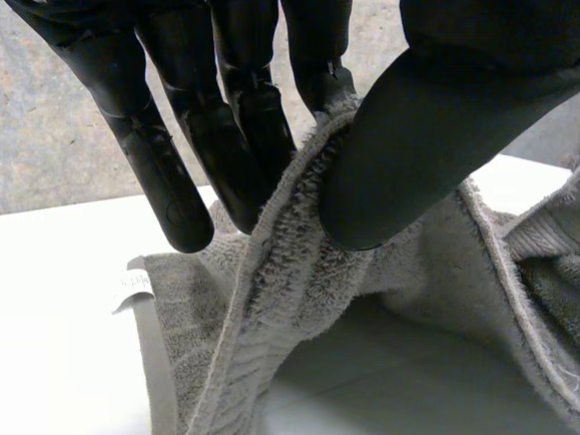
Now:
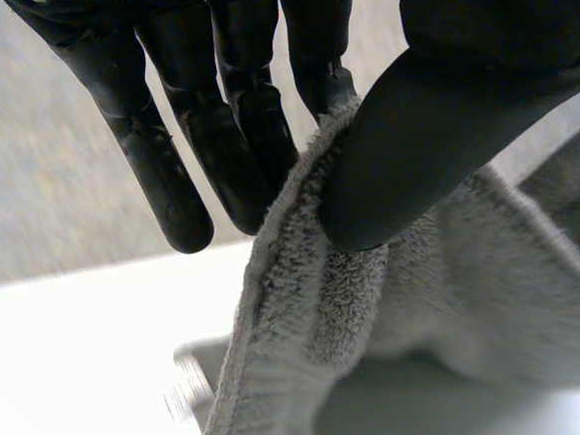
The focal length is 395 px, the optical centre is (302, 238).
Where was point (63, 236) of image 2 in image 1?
[4, 171]
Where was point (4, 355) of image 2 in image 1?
out of view
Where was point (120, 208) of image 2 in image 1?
[68, 143]
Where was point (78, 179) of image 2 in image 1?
[17, 108]
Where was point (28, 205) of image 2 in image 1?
out of view
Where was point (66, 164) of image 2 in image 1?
[2, 89]
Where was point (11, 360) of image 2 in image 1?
out of view
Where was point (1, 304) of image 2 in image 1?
out of view
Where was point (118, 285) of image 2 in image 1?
[66, 223]
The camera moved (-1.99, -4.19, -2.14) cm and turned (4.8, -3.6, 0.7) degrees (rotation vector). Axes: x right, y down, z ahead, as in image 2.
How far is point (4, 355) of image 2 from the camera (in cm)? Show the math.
In image 1: out of view, so can't triangulate
Depth by eye ≈ 44.0 cm
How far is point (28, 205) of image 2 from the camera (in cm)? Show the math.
In image 1: out of view, so can't triangulate
Depth by eye ≈ 61.5 cm
